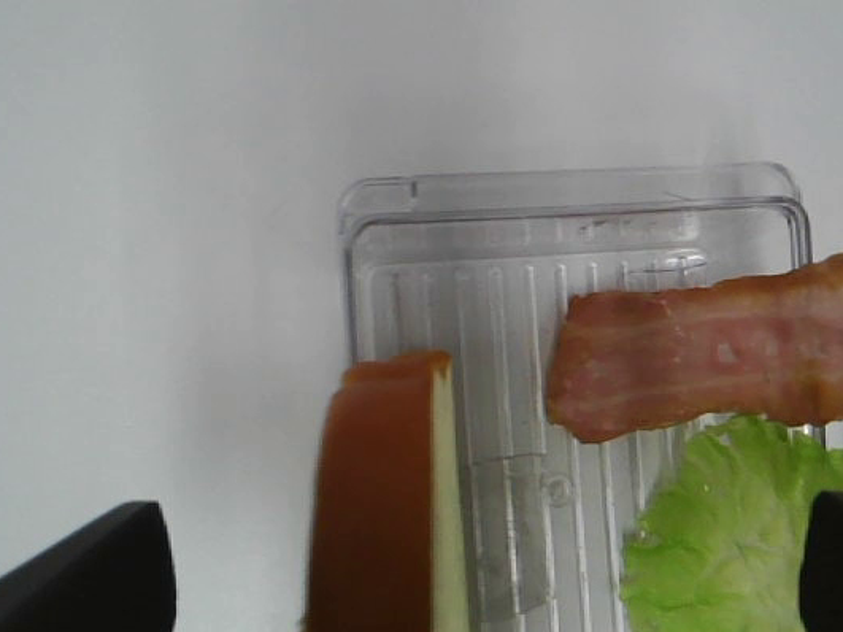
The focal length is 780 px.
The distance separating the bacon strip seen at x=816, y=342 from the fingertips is 13.5 cm.
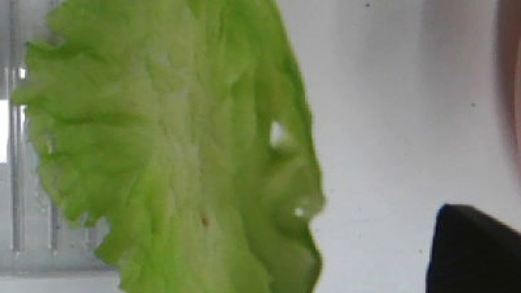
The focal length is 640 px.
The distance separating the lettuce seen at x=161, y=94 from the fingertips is 4.8 cm.
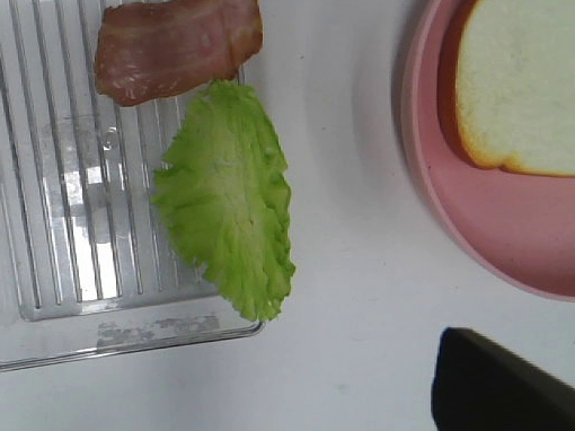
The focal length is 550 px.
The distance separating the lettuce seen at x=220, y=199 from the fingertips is 16.6 cm.
